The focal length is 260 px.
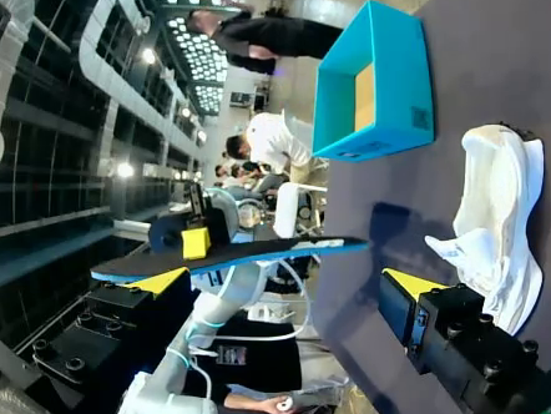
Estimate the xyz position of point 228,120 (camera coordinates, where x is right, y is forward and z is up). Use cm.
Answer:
(-133.6, 703.1, 241.6)

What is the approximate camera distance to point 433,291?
0.075 m

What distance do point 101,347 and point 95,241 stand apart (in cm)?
680.1

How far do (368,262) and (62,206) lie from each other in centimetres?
583.8

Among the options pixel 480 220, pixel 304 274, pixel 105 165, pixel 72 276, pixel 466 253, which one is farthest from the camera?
pixel 105 165

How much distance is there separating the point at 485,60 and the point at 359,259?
1.921 ft

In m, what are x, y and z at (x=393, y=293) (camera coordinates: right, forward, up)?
(0.047, 0.094, -0.036)

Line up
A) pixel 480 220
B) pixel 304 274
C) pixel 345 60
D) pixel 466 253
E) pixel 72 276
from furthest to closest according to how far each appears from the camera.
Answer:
pixel 72 276
pixel 304 274
pixel 345 60
pixel 480 220
pixel 466 253

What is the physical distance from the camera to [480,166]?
0.251 m

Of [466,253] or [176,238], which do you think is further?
[176,238]

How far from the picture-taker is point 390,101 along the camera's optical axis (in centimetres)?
40.1

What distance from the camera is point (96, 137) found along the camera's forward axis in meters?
4.834

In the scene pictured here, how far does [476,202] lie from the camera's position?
255 mm

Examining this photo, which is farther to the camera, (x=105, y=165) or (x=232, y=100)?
(x=232, y=100)

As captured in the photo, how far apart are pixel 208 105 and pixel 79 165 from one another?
4.095 metres

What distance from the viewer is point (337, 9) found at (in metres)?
2.965

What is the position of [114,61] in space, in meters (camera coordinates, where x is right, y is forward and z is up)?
(-3.756, 4.469, 3.161)

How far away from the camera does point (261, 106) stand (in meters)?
6.923

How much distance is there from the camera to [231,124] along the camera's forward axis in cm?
706.3

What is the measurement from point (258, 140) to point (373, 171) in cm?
171.5

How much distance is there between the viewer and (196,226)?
0.300m

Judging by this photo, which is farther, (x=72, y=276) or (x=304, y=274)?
(x=72, y=276)

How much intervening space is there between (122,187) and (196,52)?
169.74 inches
